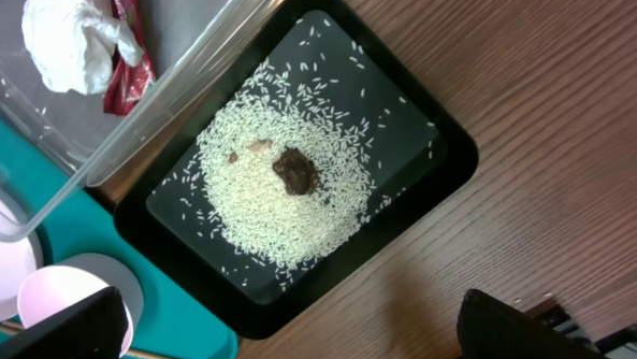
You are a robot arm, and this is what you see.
Q: Seen from my wrist camera, is the teal tray seen at <182, 332> above or below my line, and how far, in metres? No need to be exact.
A: Just 0.25 metres down.
Q: to reach the teal tray seen at <182, 332> do the jaws go right?
A: no
Q: Say whether the white cup seen at <62, 283> is less than 0.6 metres from the pincer tips.
A: yes
Q: How far should the end effector advance along its axis to be level with the teal tray seen at <182, 332>, in metres? No need to be exact.
A: 0.22 metres.
